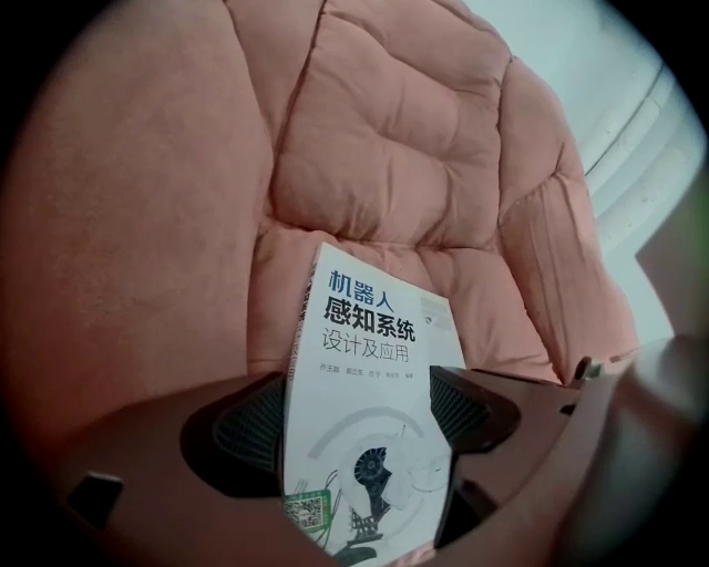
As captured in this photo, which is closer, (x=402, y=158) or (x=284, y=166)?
(x=284, y=166)

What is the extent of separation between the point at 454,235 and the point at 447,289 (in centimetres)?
8.6

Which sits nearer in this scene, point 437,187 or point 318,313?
point 318,313

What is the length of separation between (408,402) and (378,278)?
0.367 ft

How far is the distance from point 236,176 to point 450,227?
25.4 cm

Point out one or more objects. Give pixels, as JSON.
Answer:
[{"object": "book", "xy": [366, 443]}]

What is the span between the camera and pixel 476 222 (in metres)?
0.22

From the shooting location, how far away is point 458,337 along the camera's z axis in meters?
0.19

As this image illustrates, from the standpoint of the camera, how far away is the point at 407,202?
0.19 meters

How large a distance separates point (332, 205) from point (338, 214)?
0.038 ft

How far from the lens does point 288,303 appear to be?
10.7cm

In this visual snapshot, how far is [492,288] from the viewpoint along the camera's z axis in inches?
7.91

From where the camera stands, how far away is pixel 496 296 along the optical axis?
0.20m

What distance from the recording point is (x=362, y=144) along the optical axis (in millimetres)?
146

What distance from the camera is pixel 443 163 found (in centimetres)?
20.1

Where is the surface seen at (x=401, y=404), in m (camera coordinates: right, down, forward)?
(0.033, 0.089, 0.105)

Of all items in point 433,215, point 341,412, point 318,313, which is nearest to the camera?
point 341,412

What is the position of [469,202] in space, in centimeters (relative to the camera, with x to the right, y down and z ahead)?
(16.8, -12.3, 20.7)
